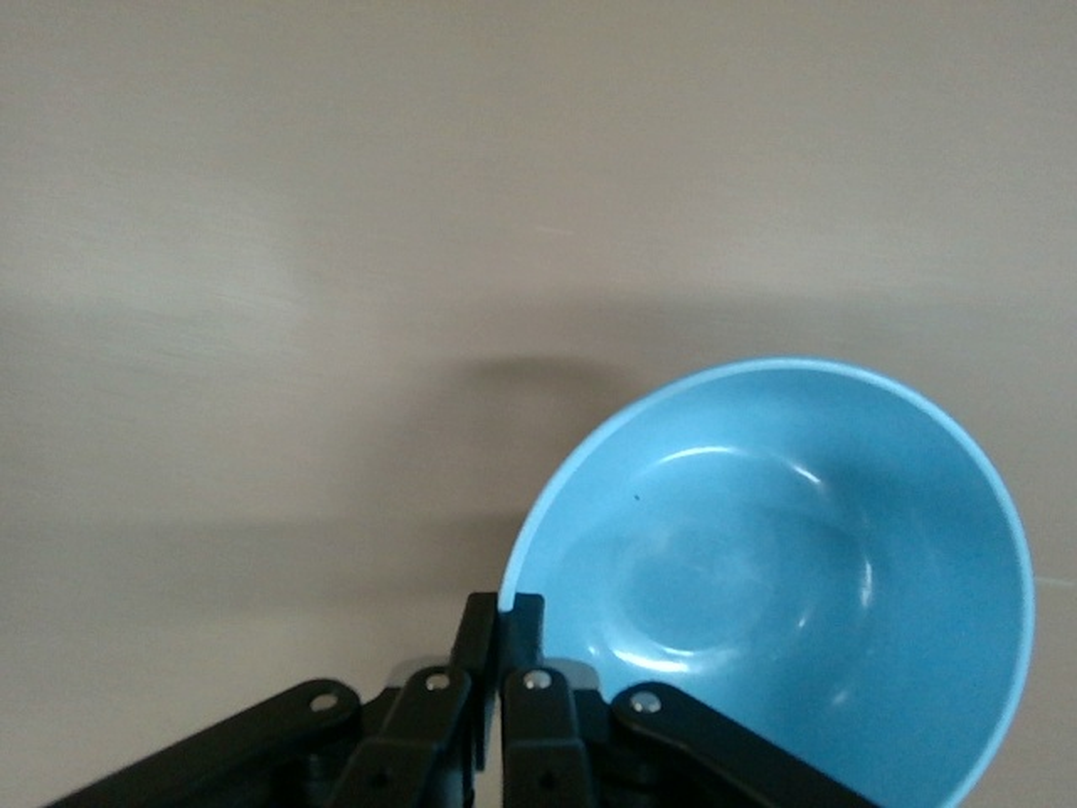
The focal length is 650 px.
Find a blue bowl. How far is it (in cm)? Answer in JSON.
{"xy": [783, 539], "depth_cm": 18.1}
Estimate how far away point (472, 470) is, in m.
0.228
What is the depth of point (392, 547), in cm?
22.8
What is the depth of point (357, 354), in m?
0.218
